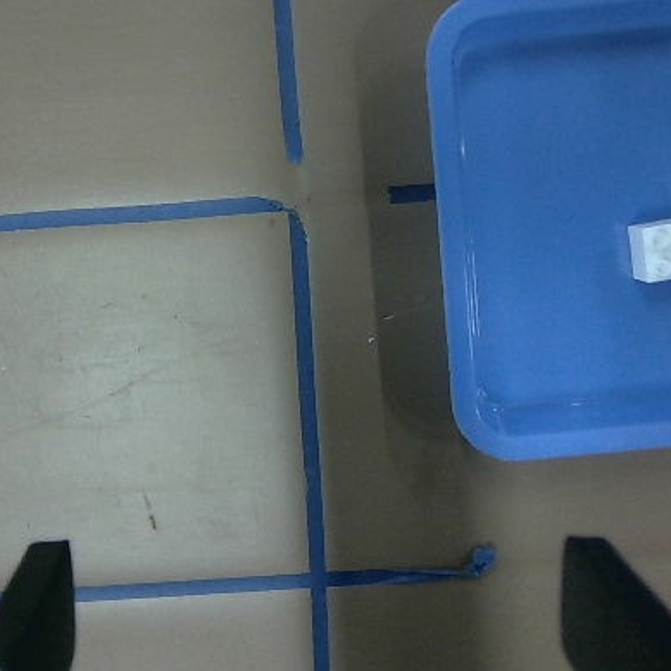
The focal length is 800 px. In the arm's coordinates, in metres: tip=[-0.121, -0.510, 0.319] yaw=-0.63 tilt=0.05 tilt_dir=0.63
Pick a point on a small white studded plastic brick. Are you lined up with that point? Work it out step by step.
Small white studded plastic brick: pixel (663, 244)
Going straight down, the gripper lands at: (276, 319)
Error right in the picture ≈ 0.223 m
Error up in the picture ≈ 0.044 m
Picture right, in the arm's axes = (cos(yaw), sin(yaw)) = (cos(-0.63), sin(-0.63)) = (0.808, -0.589)
Picture up, in the arm's axes = (-sin(yaw), cos(yaw)) = (0.589, 0.808)
Move = error right × picture right + error up × picture up = 0.223 × (0.808, -0.589) + 0.044 × (0.589, 0.808) = (0.206, -0.096) m
New position = tip + move = (-0.121, -0.510) + (0.206, -0.096) = (0.085, -0.606) m
Length of the move = √(0.206² + (-0.096)²) = 0.227 m
Lined up (within 0.02 m)? 0.227 ≥ 0.02, so no
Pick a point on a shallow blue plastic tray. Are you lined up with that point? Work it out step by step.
Shallow blue plastic tray: pixel (597, 106)
Going straight down, the gripper lands at: (276, 319)
Error right in the picture ≈ 0.192 m
Error up in the picture ≈ 0.125 m
Picture right, in the arm's axes = (cos(yaw), sin(yaw)) = (cos(-0.63), sin(-0.63)) = (0.808, -0.589)
Picture up, in the arm's axes = (-sin(yaw), cos(yaw)) = (0.589, 0.808)
Move = error right × picture right + error up × picture up = 0.192 × (0.808, -0.589) + 0.125 × (0.589, 0.808) = (0.229, -0.012) m
New position = tip + move = (-0.121, -0.510) + (0.229, -0.012) = (0.108, -0.522) m
Length of the move = √(0.229² + (-0.012)²) = 0.229 m
Lined up (within 0.02 m)? 0.229 ≥ 0.02, so no
